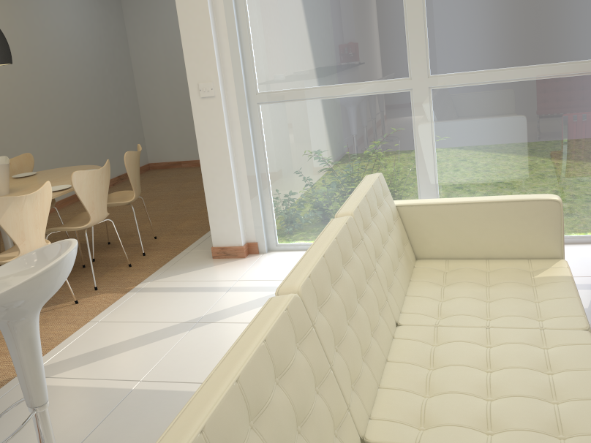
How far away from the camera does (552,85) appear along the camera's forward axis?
4.33 m

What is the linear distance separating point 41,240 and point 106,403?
1570mm

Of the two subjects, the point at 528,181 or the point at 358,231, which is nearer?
the point at 358,231

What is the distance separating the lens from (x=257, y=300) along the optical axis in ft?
14.0

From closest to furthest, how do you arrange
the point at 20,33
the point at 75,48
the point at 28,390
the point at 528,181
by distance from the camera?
1. the point at 28,390
2. the point at 528,181
3. the point at 20,33
4. the point at 75,48

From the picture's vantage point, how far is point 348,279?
2261 millimetres

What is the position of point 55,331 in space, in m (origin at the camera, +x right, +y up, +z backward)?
(-1.54, -0.70, -4.20)

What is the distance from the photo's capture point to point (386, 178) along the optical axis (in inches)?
190

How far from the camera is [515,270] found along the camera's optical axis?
308 centimetres

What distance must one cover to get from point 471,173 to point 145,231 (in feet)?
10.7

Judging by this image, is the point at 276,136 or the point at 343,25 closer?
the point at 343,25

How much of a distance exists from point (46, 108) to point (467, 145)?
17.3ft

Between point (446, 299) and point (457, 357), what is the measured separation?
57 cm

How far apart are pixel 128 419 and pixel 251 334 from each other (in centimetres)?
172

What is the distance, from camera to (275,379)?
1.57m

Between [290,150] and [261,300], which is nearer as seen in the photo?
[261,300]

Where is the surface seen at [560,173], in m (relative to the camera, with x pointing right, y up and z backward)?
(1.85, 0.33, -4.48)

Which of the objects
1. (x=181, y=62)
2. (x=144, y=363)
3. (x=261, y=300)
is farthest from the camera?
(x=181, y=62)

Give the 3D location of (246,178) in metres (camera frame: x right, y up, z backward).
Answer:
(-0.39, 0.34, -5.08)

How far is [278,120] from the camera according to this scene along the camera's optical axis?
494 centimetres

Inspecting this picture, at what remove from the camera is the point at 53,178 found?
560cm

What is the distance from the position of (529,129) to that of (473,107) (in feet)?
1.35

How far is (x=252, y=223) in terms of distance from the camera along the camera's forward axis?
17.0 ft
